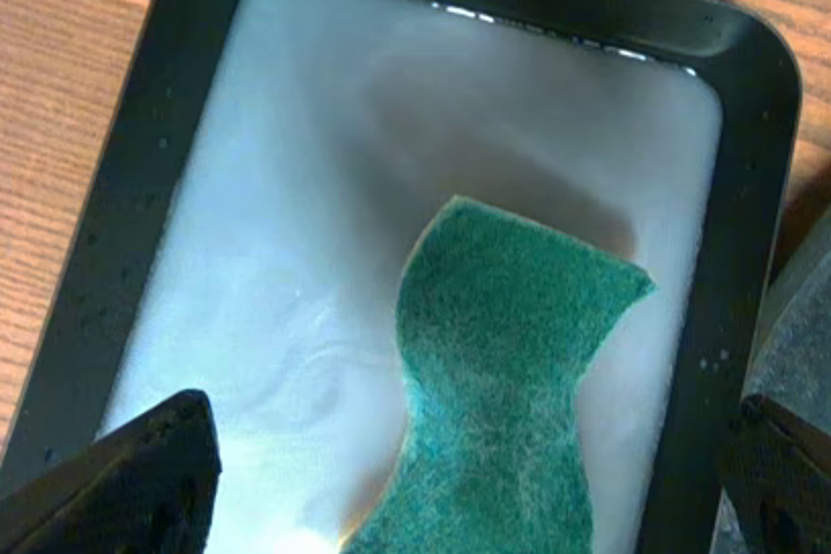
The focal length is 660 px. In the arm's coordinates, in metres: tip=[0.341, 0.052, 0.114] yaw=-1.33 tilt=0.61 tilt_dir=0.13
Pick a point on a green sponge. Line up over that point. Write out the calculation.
Green sponge: pixel (516, 298)
Going straight down, the gripper lands at: (445, 363)
Offset right in the image ≈ 0.019 m
Offset up in the image ≈ 0.018 m
Image right, in the arm's axes = (cos(yaw), sin(yaw)) = (cos(-1.33), sin(-1.33)) = (0.238, -0.971)
Image up, in the arm's axes = (-sin(yaw), cos(yaw)) = (0.971, 0.238)
Move = offset right * image right + offset up * image up = 0.019 * (0.238, -0.971) + 0.018 * (0.971, 0.238) = (0.022, -0.014) m
Target = tip + move = (0.341, 0.052) + (0.022, -0.014) = (0.363, 0.038) m
Distance to move = sqrt(0.022^2 + (-0.014)^2) = 0.026 m
Lined up already (within 0.02 m)? 0.026 >= 0.02, so no
